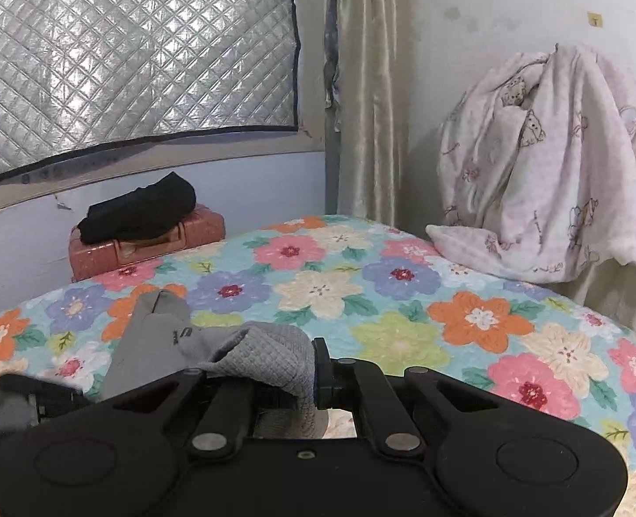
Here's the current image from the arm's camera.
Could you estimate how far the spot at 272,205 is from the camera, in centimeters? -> 129.6 cm.
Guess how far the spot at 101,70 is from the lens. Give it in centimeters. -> It's roughly 69.7 cm from the lens.
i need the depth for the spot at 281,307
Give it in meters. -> I'd say 0.555 m.
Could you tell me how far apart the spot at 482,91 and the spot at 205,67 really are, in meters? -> Estimated: 0.887 m.
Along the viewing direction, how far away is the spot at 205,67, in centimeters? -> About 92.4 cm from the camera.
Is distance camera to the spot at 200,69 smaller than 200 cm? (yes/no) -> Yes.
